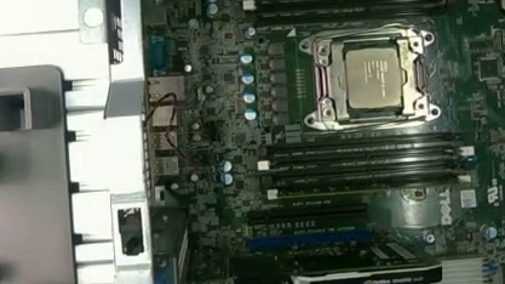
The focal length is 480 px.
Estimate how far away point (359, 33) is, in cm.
35.6
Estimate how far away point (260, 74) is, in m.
0.358
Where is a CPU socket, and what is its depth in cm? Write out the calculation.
Pixel: (371, 73)
Endpoints: (317, 82), (425, 73)
Size in the image = √((425 - 317)² + (82 - 73)²) = 108 px
True size ≈ 8.2 cm
Depth = focal length × true size / size in the image = 480 × 8.2 / 108 = 36.4 cm
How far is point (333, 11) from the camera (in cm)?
36.0
